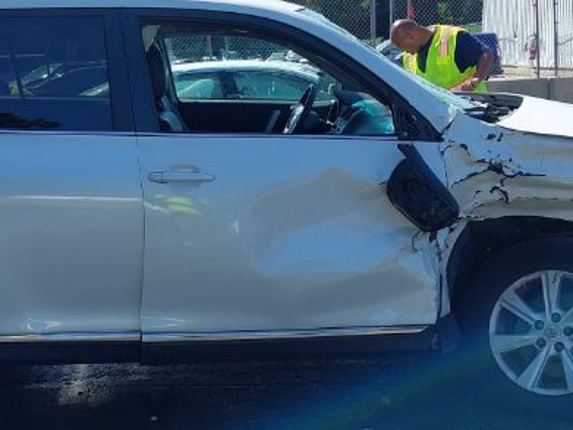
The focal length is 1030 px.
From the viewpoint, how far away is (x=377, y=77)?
473cm

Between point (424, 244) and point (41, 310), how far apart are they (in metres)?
1.73

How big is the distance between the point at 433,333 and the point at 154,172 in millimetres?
1463

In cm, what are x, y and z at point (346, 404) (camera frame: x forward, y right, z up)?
(514, 29, -94)

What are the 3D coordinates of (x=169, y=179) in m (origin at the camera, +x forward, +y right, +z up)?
(4.43, -0.51, 0.15)

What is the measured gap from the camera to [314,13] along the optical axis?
5225mm

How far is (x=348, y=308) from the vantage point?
465 cm

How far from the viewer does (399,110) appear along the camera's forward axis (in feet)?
15.4

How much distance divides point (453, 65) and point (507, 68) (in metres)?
28.9

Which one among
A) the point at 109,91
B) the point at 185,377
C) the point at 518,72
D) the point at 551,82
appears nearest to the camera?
the point at 109,91

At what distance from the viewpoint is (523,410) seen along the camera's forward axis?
15.9 ft

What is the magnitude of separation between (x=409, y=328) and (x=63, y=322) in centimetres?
155

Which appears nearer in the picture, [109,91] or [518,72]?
[109,91]

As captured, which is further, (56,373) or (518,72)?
(518,72)

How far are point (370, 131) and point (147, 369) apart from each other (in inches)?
75.1

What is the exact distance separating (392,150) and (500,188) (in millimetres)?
520

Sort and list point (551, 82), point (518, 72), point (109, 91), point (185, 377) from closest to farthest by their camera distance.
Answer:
point (109, 91), point (185, 377), point (551, 82), point (518, 72)

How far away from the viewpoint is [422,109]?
4720 mm

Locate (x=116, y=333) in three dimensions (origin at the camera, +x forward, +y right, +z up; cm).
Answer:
(454, -76, -53)

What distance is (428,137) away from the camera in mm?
4699

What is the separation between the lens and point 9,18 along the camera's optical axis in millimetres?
4561

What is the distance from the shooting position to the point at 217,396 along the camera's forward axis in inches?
206

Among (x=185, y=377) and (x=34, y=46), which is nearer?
(x=34, y=46)
